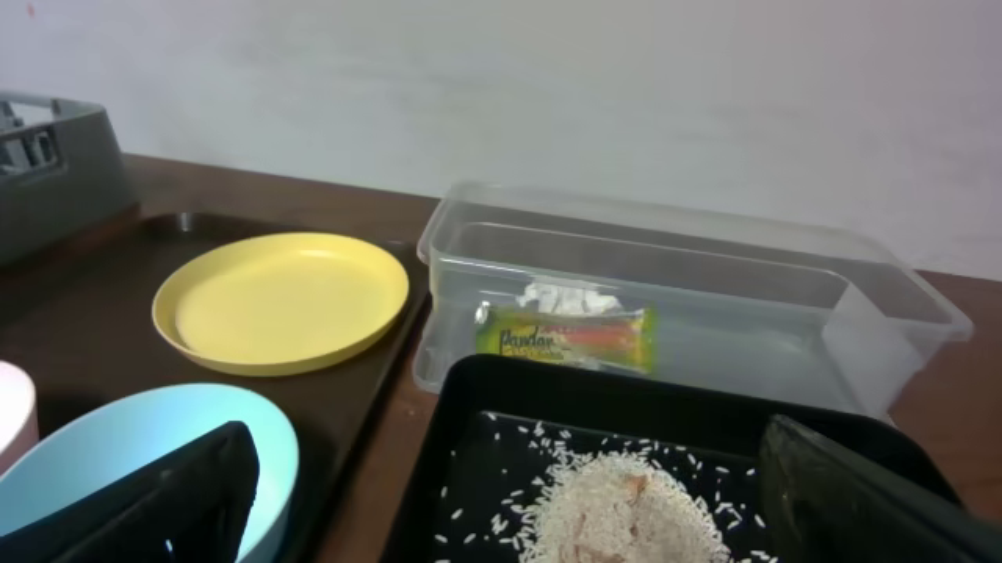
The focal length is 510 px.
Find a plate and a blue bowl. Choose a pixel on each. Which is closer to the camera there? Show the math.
Plate: pixel (287, 299), depth ≈ 40.5 cm
Blue bowl: pixel (141, 427), depth ≈ 25.0 cm
Compare the depths: 25.0 < 40.5
Answer: blue bowl
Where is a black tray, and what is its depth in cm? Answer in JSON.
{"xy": [617, 408], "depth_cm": 30.6}
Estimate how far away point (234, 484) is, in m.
0.09
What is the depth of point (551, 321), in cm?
36.0
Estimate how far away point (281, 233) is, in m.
0.46
